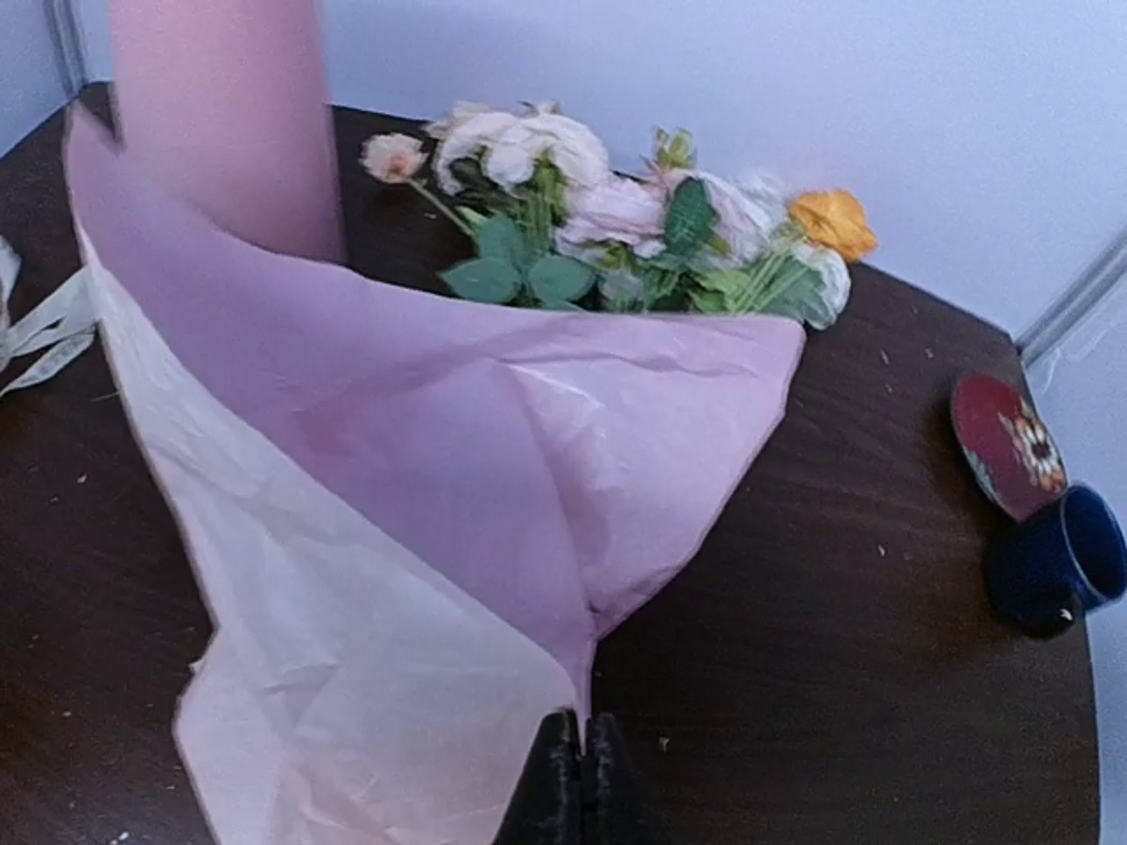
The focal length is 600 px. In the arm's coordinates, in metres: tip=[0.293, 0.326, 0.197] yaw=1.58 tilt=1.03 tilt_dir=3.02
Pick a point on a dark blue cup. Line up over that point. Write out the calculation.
Dark blue cup: pixel (1059, 567)
Where the gripper would land: (497, 764)
Offset right in the image ~ 0.342 m
Offset up in the image ~ 0.073 m
Image right, in the arm's axes = (cos(yaw), sin(yaw)) = (cos(1.58), sin(1.58)) = (-0.009, 1.000)
Image up, in the arm's axes = (-sin(yaw), cos(yaw)) = (-1.000, -0.009)
Move = offset right * image right + offset up * image up = 0.342 * (-0.009, 1.000) + 0.073 * (-1.000, -0.009) = (-0.076, 0.341) m
New position = tip + move = (0.293, 0.326) + (-0.076, 0.341) = (0.217, 0.667) m
Length of the move = sqrt((-0.076)**2 + 0.341**2) = 0.349 m
Already lined up (within 0.02 m)? 0.349 >= 0.02, so no
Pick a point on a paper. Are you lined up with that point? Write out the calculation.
Paper: pixel (428, 492)
Where the gripper would land: (497, 764)
Offset right in the image ~ -0.036 m
Offset up in the image ~ 0.097 m
Image right, in the arm's axes = (cos(yaw), sin(yaw)) = (cos(1.58), sin(1.58)) = (-0.009, 1.000)
Image up, in the arm's axes = (-sin(yaw), cos(yaw)) = (-1.000, -0.009)
Move = offset right * image right + offset up * image up = -0.036 * (-0.009, 1.000) + 0.097 * (-1.000, -0.009) = (-0.097, -0.037) m
New position = tip + move = (0.293, 0.326) + (-0.097, -0.037) = (0.196, 0.289) m
Length of the move = sqrt((-0.097)**2 + (-0.037)**2) = 0.104 m
Lined up (within 0.02 m)? 0.104 >= 0.02, so no
